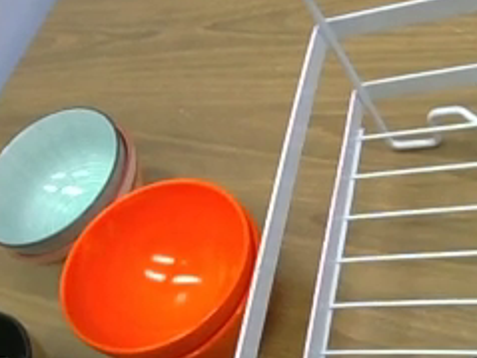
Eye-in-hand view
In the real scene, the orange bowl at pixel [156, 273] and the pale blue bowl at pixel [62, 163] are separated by 147 mm, point to point.
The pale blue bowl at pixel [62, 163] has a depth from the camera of 560 mm.
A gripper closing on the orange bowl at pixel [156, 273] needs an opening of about 111 mm.
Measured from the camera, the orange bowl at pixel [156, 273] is 465 mm away.
